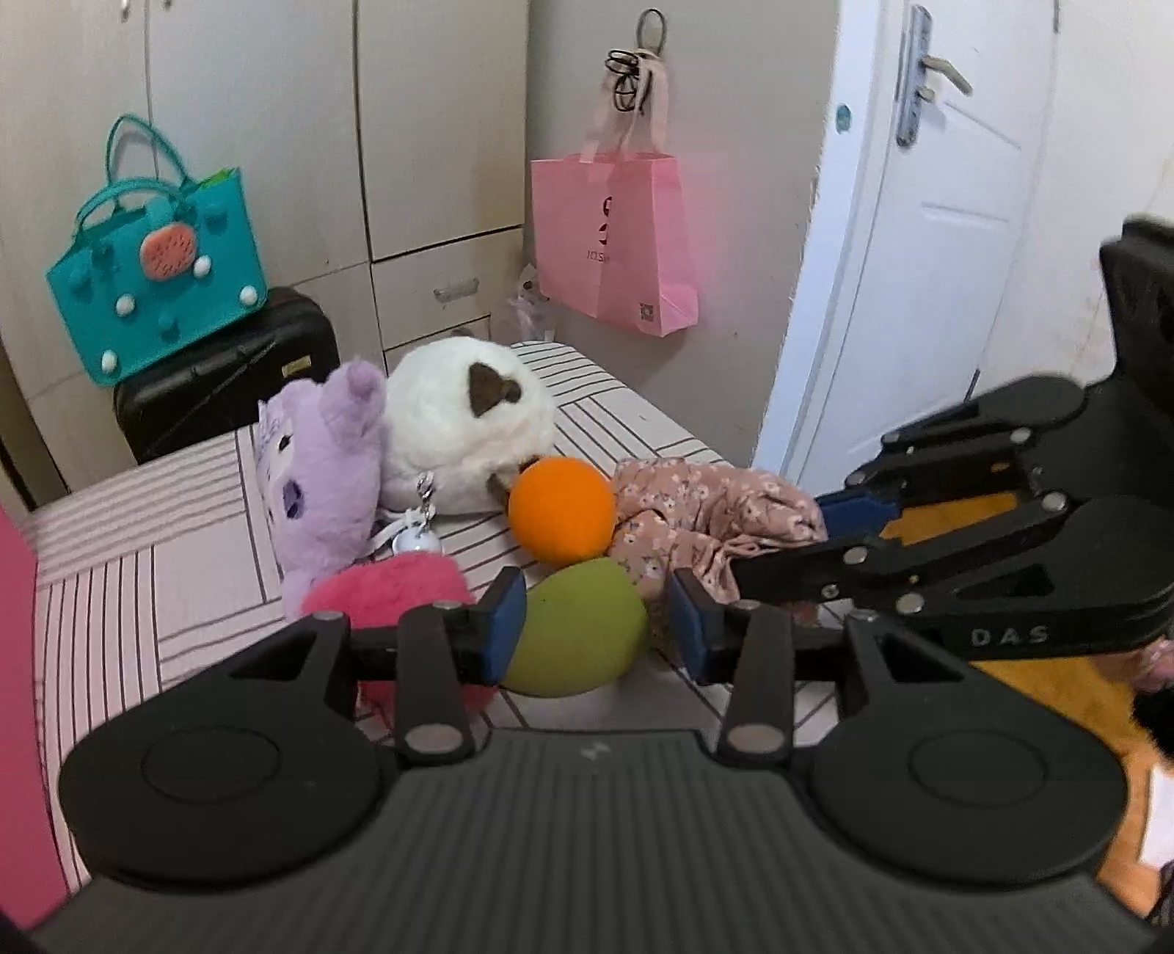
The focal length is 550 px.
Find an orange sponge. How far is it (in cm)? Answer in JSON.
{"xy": [560, 501], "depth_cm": 18.3}
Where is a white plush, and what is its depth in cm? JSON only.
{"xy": [434, 428], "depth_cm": 19.3}
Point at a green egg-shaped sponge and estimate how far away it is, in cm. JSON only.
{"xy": [585, 630], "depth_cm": 14.7}
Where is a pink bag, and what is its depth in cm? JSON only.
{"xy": [609, 213], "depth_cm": 77.5}
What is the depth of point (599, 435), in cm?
29.2
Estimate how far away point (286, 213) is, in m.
0.747
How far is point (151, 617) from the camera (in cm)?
17.0
